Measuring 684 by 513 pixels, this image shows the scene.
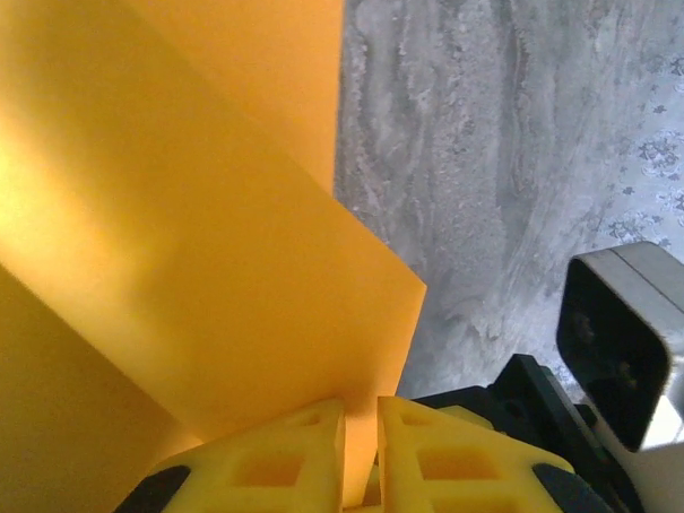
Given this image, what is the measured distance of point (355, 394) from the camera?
0.096 meters

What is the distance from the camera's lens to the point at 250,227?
65 mm

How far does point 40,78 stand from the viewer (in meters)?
0.043

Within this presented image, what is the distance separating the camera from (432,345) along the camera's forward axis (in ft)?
0.641

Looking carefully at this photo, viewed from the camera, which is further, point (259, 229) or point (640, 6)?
point (640, 6)

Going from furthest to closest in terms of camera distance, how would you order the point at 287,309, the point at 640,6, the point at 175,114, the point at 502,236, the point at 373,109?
the point at 640,6, the point at 502,236, the point at 373,109, the point at 287,309, the point at 175,114

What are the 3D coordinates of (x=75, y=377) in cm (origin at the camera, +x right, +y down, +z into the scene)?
(-3.7, 1.7, 6.2)

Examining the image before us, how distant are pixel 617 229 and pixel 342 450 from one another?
0.665m

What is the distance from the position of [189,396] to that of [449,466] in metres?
0.043

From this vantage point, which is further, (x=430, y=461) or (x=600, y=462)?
(x=600, y=462)

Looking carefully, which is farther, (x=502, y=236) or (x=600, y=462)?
(x=502, y=236)

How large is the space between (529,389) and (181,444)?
0.408 ft

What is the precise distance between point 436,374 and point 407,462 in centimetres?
15.8

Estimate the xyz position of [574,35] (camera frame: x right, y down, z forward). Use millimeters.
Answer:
(113, -108, 211)

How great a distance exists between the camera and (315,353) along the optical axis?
8.2 centimetres

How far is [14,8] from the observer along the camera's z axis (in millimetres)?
42

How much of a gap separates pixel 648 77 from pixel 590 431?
48.6cm

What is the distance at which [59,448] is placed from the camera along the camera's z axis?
0.063 metres

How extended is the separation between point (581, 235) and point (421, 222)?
1.281 ft

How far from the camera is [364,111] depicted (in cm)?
10.2

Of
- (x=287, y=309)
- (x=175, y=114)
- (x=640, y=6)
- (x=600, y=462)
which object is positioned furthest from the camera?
(x=640, y=6)

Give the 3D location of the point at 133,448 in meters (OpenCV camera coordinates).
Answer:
(-0.032, 0.030, 0.069)

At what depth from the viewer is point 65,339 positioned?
0.059m
